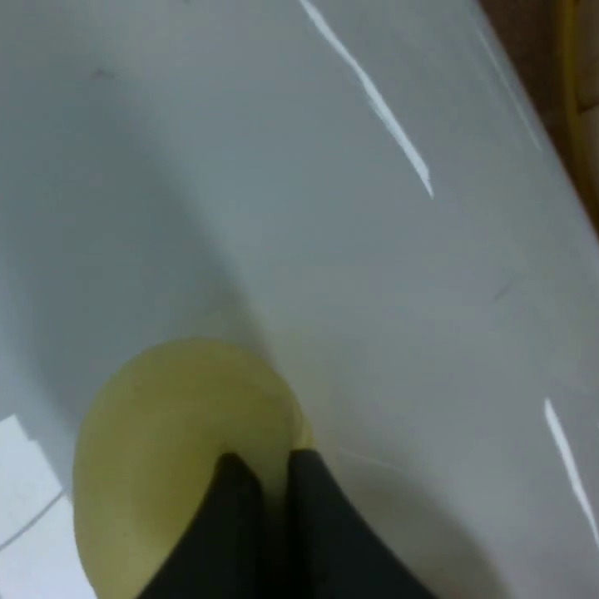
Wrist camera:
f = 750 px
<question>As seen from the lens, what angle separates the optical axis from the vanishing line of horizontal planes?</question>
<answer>82°</answer>
